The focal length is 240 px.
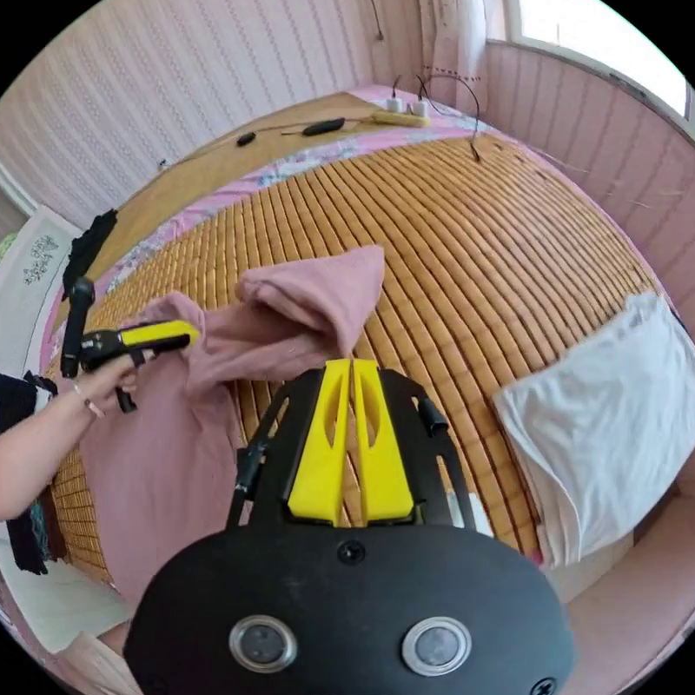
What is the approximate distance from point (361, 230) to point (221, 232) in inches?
10.74

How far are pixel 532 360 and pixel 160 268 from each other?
63.6 cm

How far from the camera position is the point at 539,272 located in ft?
0.789

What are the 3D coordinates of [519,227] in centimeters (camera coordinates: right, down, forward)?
(24.4, -17.6, 27.3)

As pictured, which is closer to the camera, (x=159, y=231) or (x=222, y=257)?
(x=222, y=257)

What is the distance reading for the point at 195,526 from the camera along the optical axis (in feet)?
0.652

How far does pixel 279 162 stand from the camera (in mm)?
479

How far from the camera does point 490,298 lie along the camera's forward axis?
0.240 metres

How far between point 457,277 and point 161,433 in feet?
1.350

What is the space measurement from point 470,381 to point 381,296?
131 mm

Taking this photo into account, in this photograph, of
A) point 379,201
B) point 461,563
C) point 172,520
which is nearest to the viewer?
point 461,563

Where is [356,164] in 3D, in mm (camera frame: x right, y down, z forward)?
(16, -360, 403)

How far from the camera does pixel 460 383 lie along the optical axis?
212 mm

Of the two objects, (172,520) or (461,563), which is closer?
(461,563)

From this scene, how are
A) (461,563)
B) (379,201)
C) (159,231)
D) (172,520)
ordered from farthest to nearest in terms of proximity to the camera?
(159,231), (379,201), (172,520), (461,563)

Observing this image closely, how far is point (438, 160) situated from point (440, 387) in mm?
438

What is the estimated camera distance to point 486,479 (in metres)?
0.172

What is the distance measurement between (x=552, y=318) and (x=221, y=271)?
1.484 ft

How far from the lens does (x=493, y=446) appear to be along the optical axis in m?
0.181

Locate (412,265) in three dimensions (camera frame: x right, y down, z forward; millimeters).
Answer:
(77, -99, 276)

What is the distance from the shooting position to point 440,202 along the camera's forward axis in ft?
1.035

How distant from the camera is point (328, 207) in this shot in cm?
35.3

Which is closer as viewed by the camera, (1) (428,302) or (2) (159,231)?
(1) (428,302)
